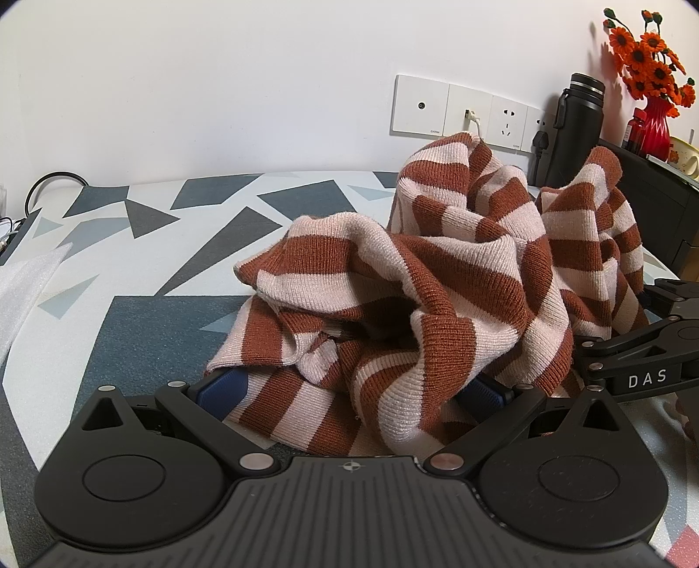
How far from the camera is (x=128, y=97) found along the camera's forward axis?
30.4 centimetres

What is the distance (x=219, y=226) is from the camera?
0.28m

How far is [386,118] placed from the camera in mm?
413

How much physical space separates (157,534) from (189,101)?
1.466 feet

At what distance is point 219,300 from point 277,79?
1.030 ft

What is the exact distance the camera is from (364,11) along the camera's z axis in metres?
0.32

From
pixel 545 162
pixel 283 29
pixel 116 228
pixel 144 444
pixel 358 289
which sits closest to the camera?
pixel 144 444

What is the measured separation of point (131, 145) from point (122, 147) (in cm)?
1.5

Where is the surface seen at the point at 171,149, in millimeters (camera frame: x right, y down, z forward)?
(-242, -184, 364)

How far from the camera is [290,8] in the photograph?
0.968ft

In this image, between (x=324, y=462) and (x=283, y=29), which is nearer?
(x=324, y=462)

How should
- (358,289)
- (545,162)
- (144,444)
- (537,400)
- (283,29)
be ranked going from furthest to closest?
(545,162) → (283,29) → (358,289) → (537,400) → (144,444)

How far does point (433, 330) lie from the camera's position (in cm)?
9.2

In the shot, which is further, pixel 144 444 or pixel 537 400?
pixel 537 400

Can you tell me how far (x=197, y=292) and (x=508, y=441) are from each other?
196 millimetres

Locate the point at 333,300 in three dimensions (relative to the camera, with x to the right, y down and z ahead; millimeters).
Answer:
(-6, 5, 114)

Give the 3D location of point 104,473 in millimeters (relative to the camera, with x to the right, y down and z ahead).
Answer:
(-50, 38, 44)

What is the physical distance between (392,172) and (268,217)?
0.744 ft

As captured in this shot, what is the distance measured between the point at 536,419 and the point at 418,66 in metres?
0.46

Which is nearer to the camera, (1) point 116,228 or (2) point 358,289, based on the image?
(2) point 358,289

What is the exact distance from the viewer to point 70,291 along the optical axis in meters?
0.18

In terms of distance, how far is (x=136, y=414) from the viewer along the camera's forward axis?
0.08m

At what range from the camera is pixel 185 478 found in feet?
0.16
